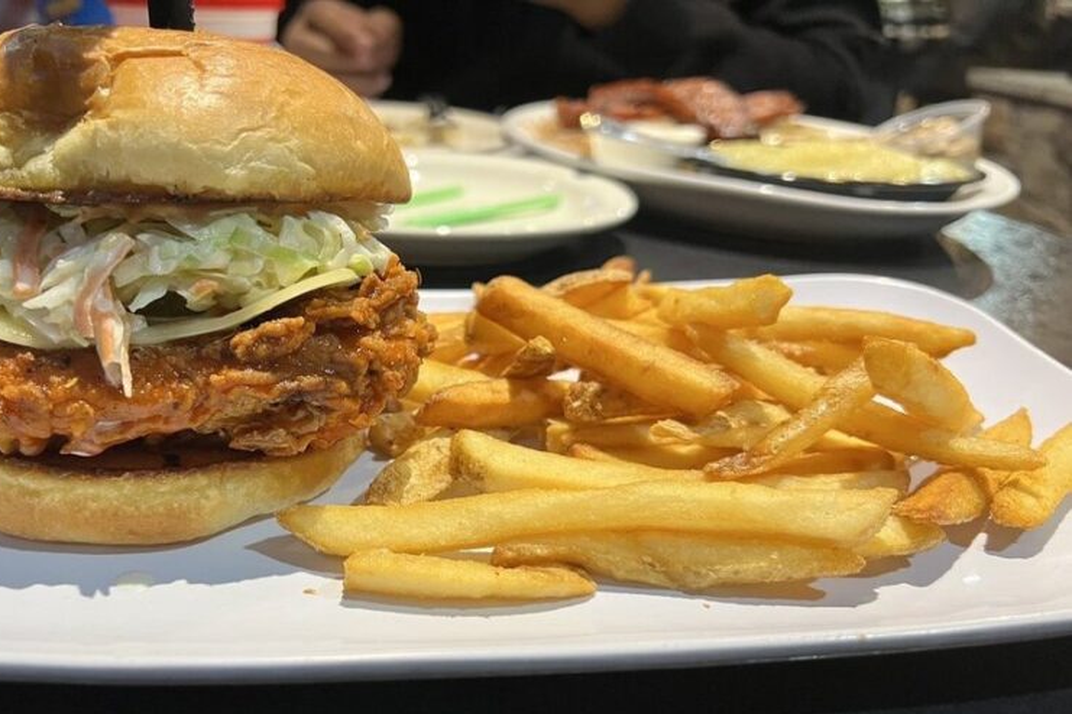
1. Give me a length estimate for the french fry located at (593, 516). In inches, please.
5.2 inches
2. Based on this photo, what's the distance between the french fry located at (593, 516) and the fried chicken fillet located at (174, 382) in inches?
3.9 inches
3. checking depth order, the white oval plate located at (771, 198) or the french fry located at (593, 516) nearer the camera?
the french fry
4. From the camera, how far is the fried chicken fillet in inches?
12.8 inches
